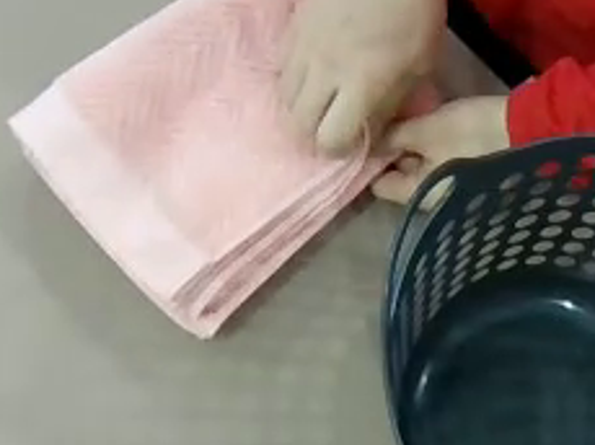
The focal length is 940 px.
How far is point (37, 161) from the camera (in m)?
0.586
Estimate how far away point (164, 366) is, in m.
0.620
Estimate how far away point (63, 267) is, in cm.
63.1
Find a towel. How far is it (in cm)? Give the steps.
Pixel: (166, 146)
Endpoints: (141, 24), (320, 232)
Size in the image = √((320 − 141)² + (232 − 24)²) = 274 px
Real size ≈ 18.9 cm
Depth = focal length × real size / size in the image = 940 × 18.9 / 274 = 64.8 cm
